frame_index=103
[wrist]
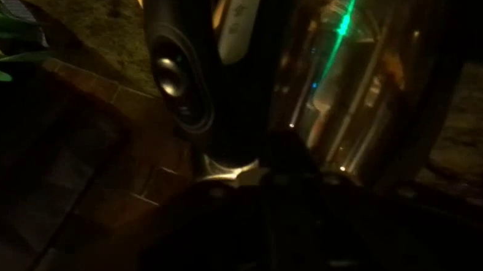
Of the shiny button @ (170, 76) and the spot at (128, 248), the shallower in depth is the spot at (128, 248).
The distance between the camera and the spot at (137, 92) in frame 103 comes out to 0.636 meters.
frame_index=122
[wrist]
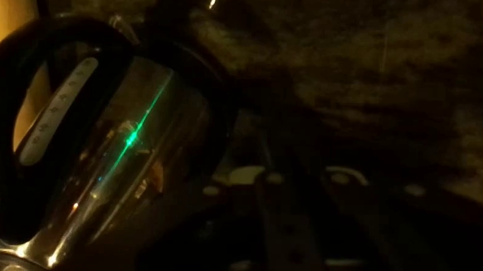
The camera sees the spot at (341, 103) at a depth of 0.392 meters.
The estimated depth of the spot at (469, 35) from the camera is 0.324 meters.
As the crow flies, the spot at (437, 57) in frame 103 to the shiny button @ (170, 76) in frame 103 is 0.156 meters.
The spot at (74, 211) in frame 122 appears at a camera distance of 0.295 meters.
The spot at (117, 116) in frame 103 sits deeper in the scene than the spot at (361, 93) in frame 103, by 0.378 meters.
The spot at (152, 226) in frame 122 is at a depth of 0.116 meters.
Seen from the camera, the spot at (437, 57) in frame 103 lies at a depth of 0.253 meters.
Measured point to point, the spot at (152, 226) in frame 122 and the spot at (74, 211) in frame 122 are 0.202 meters apart.
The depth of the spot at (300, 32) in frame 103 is 0.240 meters.
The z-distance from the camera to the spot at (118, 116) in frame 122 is 0.332 meters.
